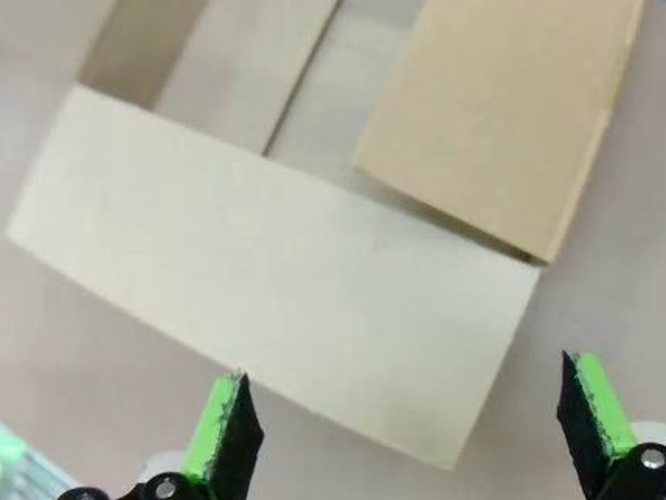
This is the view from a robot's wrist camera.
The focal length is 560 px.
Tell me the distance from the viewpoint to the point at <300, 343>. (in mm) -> 317
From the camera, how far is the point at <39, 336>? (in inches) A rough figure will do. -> 19
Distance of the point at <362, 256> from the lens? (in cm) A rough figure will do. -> 32
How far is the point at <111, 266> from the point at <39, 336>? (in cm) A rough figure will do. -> 20
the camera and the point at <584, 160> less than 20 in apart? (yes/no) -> yes
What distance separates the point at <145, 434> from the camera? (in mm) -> 447
